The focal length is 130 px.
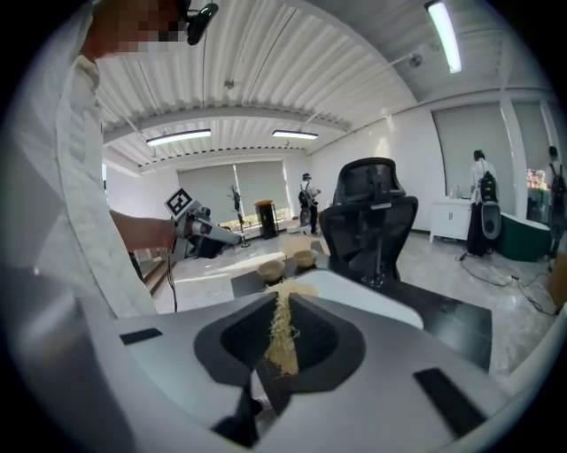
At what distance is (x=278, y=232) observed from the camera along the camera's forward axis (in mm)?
4302

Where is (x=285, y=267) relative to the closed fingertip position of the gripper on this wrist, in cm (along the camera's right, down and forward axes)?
(0.6, 14.0, 51.9)

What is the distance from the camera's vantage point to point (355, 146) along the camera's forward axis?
10.258 ft

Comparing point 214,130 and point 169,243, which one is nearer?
point 169,243

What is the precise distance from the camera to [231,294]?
5.426 ft

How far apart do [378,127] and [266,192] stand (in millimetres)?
3654

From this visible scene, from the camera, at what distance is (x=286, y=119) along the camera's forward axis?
230.8cm

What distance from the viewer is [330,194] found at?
14.124ft

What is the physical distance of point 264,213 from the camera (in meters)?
3.896

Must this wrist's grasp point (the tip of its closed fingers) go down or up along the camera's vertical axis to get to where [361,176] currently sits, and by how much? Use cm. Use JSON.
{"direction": "up", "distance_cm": 27.9}

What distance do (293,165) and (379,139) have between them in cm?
274.3

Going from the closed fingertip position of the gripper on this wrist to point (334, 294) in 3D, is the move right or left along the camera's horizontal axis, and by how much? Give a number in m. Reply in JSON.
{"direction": "right", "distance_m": 0.168}

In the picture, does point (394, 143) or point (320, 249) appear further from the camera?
point (394, 143)

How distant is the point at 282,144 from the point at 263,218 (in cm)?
244.8

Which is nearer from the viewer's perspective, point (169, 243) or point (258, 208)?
point (169, 243)

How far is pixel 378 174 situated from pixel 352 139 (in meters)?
3.841

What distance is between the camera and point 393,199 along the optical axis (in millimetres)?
473

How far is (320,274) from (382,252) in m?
0.423

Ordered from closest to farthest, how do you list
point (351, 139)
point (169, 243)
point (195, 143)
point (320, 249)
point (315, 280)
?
point (169, 243), point (315, 280), point (320, 249), point (195, 143), point (351, 139)

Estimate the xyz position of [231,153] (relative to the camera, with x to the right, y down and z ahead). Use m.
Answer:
(-1.599, -2.191, 3.481)

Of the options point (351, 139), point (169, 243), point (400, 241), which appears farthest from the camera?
point (351, 139)

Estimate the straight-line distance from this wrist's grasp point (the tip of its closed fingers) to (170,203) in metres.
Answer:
0.304

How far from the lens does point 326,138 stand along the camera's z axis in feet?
11.942

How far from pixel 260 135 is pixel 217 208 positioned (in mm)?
2317

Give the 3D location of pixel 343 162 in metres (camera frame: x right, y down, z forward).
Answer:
(1.720, -1.964, 3.593)

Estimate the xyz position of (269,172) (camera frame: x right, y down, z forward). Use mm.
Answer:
(-527, -1816, 4145)

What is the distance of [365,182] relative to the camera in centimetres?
51.4
